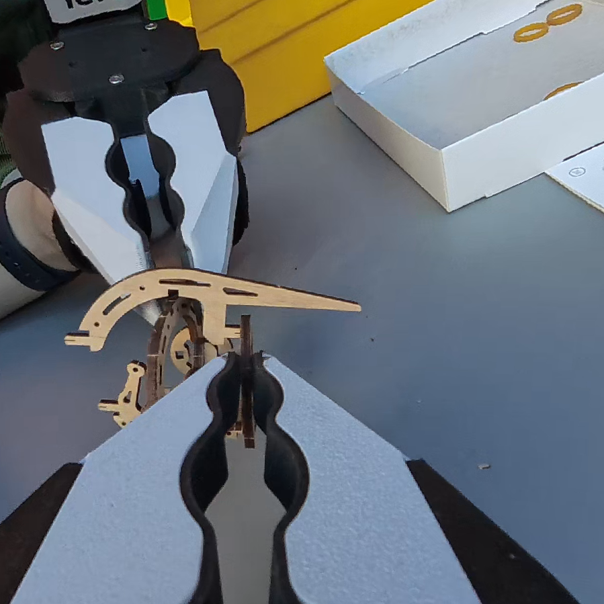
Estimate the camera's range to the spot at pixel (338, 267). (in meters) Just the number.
0.286

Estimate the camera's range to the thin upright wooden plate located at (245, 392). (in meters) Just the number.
0.133

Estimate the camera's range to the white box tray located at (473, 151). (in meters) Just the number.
0.273

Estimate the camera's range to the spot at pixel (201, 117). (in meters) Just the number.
0.213

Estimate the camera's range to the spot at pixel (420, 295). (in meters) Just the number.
0.251

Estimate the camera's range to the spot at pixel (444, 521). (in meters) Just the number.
0.081

